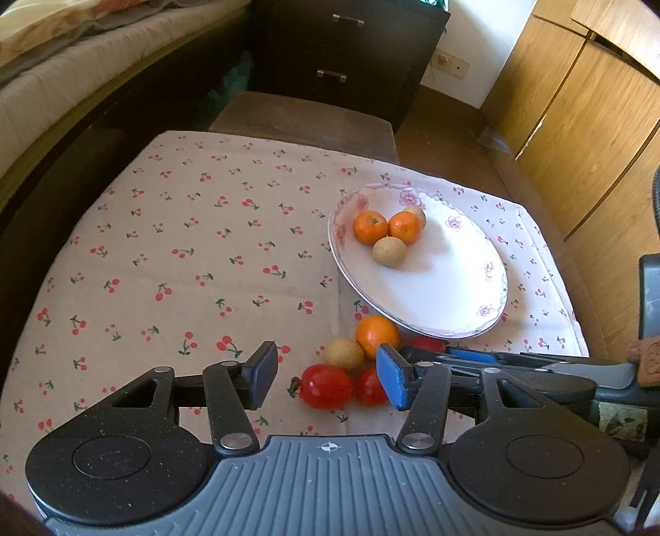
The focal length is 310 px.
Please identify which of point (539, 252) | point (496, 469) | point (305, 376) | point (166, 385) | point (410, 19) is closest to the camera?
point (496, 469)

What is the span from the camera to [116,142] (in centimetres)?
28.3

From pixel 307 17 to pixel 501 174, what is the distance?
0.913 metres

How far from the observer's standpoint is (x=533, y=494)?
3.7 centimetres

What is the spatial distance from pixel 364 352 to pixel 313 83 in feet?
2.989

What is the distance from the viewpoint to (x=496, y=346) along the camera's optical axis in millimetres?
266

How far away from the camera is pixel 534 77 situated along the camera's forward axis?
2.600 ft

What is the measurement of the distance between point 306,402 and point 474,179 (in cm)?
106.0

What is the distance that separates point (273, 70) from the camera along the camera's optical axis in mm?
788

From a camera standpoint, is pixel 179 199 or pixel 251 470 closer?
pixel 251 470

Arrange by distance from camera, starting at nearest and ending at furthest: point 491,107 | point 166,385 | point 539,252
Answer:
point 166,385 → point 539,252 → point 491,107

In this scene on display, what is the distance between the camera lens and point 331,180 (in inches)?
13.94

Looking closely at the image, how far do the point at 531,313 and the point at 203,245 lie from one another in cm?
35.1

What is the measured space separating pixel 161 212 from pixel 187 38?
15.60 inches

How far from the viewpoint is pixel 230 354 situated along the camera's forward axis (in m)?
0.205

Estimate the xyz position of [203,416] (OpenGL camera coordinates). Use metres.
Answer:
(-0.081, -0.089, -0.175)

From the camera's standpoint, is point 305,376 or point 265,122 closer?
point 305,376

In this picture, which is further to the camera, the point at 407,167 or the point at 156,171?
the point at 407,167

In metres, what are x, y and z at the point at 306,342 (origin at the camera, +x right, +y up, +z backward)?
(-0.017, -0.046, -0.226)

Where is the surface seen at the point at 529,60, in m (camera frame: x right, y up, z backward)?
(0.799, 0.877, -0.800)

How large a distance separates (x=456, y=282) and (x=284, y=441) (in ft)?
0.892

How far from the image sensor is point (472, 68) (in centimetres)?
103.5

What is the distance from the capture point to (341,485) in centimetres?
4.8
